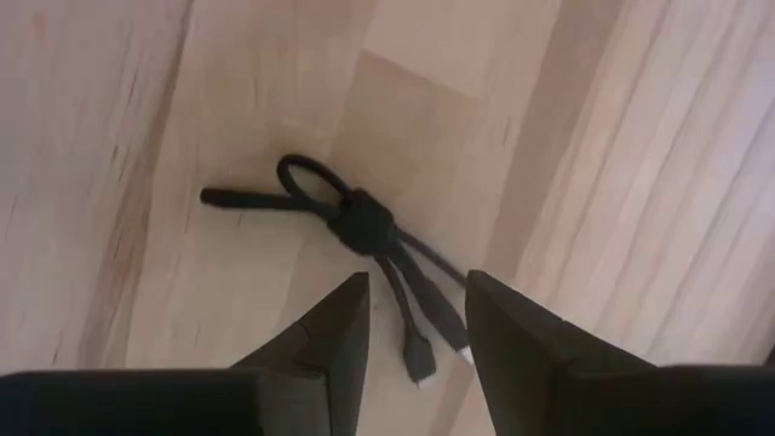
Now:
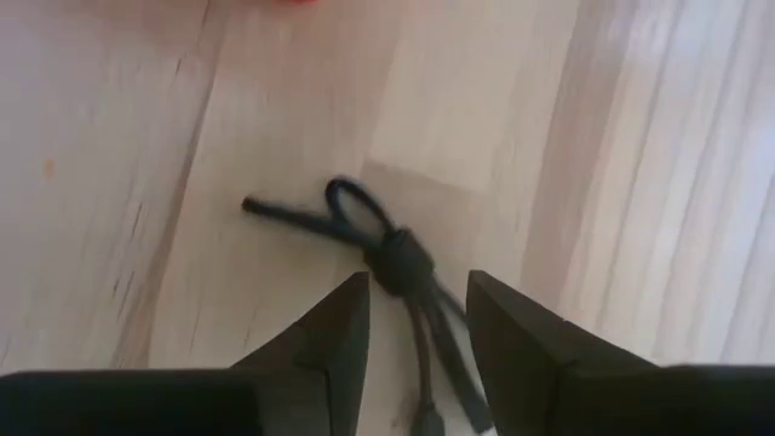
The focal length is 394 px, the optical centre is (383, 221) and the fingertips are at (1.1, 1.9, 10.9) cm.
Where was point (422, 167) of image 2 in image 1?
[415, 68]
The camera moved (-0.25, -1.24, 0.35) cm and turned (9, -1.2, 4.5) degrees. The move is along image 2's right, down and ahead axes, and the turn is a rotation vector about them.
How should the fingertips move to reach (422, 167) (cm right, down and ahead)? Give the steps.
Match in image 1: (415, 68)
Lens distortion: small
Corrected for the turn = (415, 68) rotated by (-9, 1.2, -4.5) degrees = (412, 133)
Disparity in y = 133 - 167 = -34 px
Pixels from centre = 133 - 221 = -88 px
Depth = (focal length · move down - pixels from centre · move ahead) / disparity = (394 · (-1.24) - (-88) · 0.35) / (-34) = (-488.56 - (-30.8)) / (-34) = -457.76 / (-34) = 13.5 cm
Right of the camera = (x - centre x) · depth / focal length = (422 - 383) · 13.5 / 394 = 1.3 cm
Down from the camera = (y - centre y) · depth / focal length = (167 - 221) · 13.5 / 394 = -1.9 cm
Offset = (right, down, depth) - fingertips = (1.3, -1.9, 13.5) - (1.1, 1.9, 10.9) = (0.2, -3.8, 2.6) cm
Between the fingers? no
